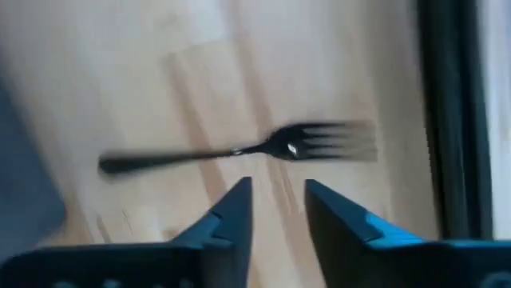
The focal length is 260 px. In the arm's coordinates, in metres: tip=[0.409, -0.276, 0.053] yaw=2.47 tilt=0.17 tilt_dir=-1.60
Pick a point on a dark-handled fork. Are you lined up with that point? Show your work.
Dark-handled fork: pixel (240, 152)
Going straight down, the gripper lands at: (286, 155)
Offset right in the image: about -0.029 m
Offset up in the image: about 0.001 m
Image right, in the arm's axes = (cos(yaw), sin(yaw)) = (cos(2.47), sin(2.47)) = (-0.783, 0.622)
Image up, in the arm's axes = (-sin(yaw), cos(yaw)) = (-0.622, -0.783)
Move = offset right * image right + offset up * image up = -0.029 * (-0.783, 0.622) + 0.001 * (-0.622, -0.783) = (0.022, -0.019) m
Goal = tip + move = (0.409, -0.276) + (0.022, -0.019) = (0.431, -0.295) m
Distance to move = sqrt(0.022^2 + (-0.019)^2) = 0.029 m
Lined up (within 0.02 m)? 0.029 >= 0.02, so no
